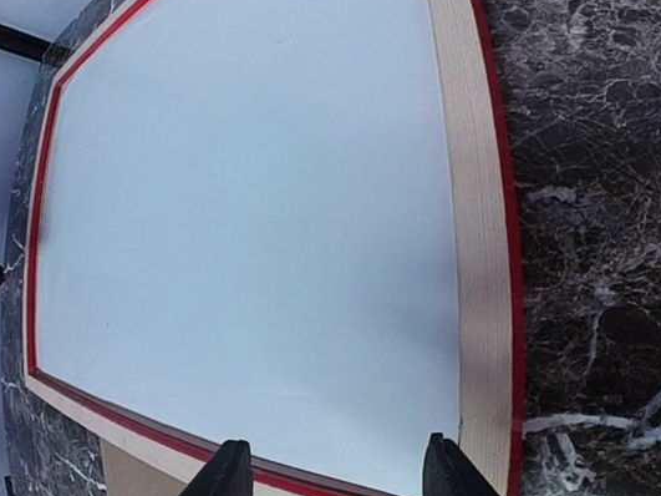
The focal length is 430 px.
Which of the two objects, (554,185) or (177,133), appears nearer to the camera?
(554,185)

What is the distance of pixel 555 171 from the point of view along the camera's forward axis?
12.0cm

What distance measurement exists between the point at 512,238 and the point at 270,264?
96 mm

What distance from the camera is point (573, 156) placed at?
0.12 meters

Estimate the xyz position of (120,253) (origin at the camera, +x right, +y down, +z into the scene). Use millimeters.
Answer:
(-134, 4, 249)

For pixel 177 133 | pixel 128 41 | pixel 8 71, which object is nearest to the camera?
pixel 177 133

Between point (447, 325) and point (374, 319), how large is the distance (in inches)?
1.04

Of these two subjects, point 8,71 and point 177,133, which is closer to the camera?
point 177,133

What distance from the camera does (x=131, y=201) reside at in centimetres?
24.7

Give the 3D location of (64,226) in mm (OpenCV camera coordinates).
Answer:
(-229, -18, 318)

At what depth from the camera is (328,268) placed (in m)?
0.16

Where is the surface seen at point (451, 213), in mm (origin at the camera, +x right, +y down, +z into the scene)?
(38, -11, 130)

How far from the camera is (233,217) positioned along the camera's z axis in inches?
7.43

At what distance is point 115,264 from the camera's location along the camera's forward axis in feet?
0.82

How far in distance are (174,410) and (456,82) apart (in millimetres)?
199

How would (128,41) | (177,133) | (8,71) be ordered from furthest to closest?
(8,71) > (128,41) > (177,133)

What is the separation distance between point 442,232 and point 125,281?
0.20 m

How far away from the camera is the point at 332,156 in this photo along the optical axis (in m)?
0.16

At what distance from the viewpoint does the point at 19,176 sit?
491mm

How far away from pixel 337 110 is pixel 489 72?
0.06 metres

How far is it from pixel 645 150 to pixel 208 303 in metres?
0.19

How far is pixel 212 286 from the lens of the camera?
193 mm
